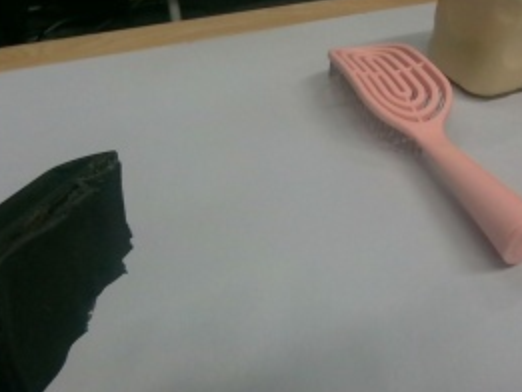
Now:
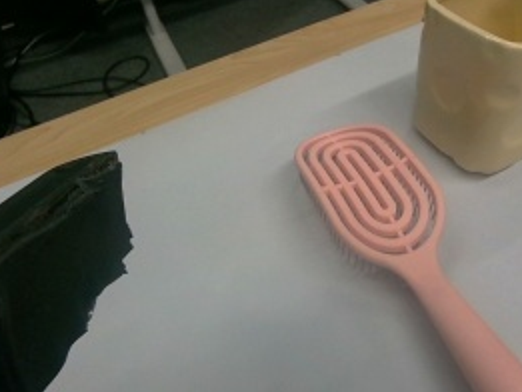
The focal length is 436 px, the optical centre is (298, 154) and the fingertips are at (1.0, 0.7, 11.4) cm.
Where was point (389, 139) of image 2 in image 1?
[409, 52]
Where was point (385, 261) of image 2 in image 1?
[400, 123]
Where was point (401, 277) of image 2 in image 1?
[412, 136]
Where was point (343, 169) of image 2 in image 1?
[369, 65]
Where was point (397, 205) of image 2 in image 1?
[412, 91]
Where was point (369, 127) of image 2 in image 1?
[392, 45]
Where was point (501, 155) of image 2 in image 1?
[501, 73]
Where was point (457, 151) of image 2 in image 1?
[464, 76]
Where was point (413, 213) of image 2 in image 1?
[425, 98]
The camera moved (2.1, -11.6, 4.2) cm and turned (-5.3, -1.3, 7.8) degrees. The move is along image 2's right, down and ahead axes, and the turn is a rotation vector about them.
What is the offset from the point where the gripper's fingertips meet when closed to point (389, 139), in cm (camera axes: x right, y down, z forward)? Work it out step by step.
Match in image 1: (409, 52)
Lens distortion: small
Without the rotation = (409, 52) rotated by (5.3, 1.3, -7.8) degrees = (405, -8)
Shift in y = -8 - 139 = -147 px
Pixels from centre = -8 - 154 = -162 px
Depth = (focal length · move down - pixels from centre · move ahead) / shift = (436 · (-11.6) - (-162) · 4.2) / (-147) = (-5057.6 - (-680.4)) / (-147) = -4377.2 / (-147) = 29.8 cm
Right of the camera = (x - centre x) · depth / focal length = (389 - 298) · 29.8 / 436 = 6.2 cm
Down from the camera = (y - centre y) · depth / focal length = (139 - 154) · 29.8 / 436 = -1.0 cm
Offset = (right, down, depth) - fingertips = (6.2, -1.0, 29.8) - (1.0, 0.7, 11.4) = (5.2, -1.7, 18.4) cm
Would closing now pinch that exact spot? no
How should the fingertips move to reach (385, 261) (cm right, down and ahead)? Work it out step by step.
Match in image 1: (400, 123)
Lens distortion: small
Without the rotation = (400, 123) rotated by (5.3, 1.3, -7.8) degrees = (404, 67)
Shift in y = 67 - 261 = -194 px
Pixels from centre = 67 - 154 = -87 px
Depth = (focal length · move down - pixels from centre · move ahead) / shift = (436 · (-11.6) - (-87) · 4.2) / (-194) = (-5057.6 - (-365.4)) / (-194) = -4692.2 / (-194) = 24.2 cm
Right of the camera = (x - centre x) · depth / focal length = (385 - 298) · 24.2 / 436 = 4.8 cm
Down from the camera = (y - centre y) · depth / focal length = (261 - 154) · 24.2 / 436 = 5.9 cm
Offset = (right, down, depth) - fingertips = (4.8, 5.9, 24.2) - (1.0, 0.7, 11.4) = (3.8, 5.2, 12.8) cm
Would closing now pinch that exact spot? no
